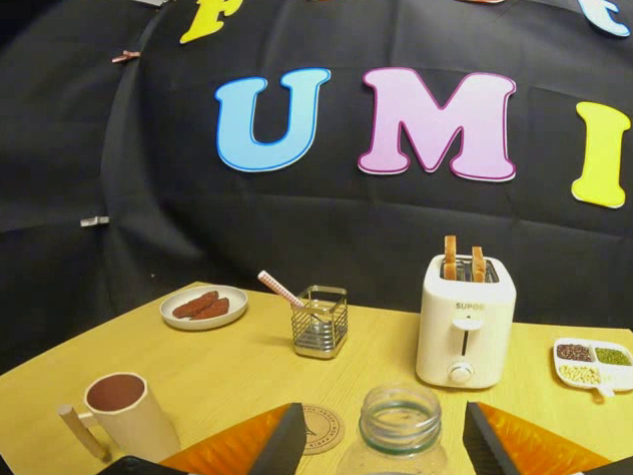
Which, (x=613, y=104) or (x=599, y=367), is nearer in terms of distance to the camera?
(x=599, y=367)

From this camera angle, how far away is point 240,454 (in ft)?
0.292

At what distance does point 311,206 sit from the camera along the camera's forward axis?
2.508ft

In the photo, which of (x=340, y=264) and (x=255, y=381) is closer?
(x=255, y=381)

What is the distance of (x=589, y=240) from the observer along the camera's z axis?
0.560 meters

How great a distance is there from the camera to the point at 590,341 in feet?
1.322

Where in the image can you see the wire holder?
[321, 321]

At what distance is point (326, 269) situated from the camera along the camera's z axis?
0.780 m

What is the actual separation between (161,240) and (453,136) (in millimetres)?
902

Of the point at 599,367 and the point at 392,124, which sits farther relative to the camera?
the point at 392,124

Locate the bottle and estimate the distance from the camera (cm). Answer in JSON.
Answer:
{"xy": [393, 474], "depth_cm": 10.7}

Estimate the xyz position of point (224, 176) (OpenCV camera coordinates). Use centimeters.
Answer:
(-24.6, -18.5, 83.5)

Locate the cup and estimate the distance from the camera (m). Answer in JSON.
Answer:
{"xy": [129, 410], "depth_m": 0.227}

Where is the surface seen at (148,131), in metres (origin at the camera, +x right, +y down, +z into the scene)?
(-0.579, -0.415, 0.945)

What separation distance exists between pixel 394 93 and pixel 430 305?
1.836 ft

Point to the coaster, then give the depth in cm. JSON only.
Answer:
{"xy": [321, 427], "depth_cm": 32.0}

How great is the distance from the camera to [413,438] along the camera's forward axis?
107 mm

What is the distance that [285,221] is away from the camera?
79.3cm

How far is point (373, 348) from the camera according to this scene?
508mm

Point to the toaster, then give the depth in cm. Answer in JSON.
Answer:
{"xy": [465, 333], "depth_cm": 34.7}

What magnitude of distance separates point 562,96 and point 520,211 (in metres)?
0.359

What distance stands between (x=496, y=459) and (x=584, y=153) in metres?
0.785

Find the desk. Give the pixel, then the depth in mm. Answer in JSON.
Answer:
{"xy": [243, 377], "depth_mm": 435}
